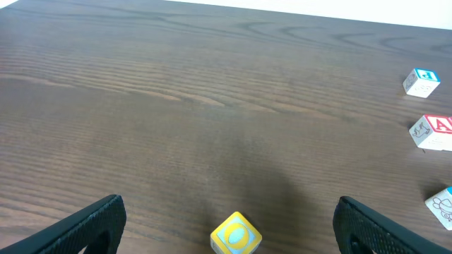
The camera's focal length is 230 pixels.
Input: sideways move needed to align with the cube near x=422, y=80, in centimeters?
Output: right by 28.9 centimeters
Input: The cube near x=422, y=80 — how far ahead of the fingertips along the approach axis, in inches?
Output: about 10.3 inches
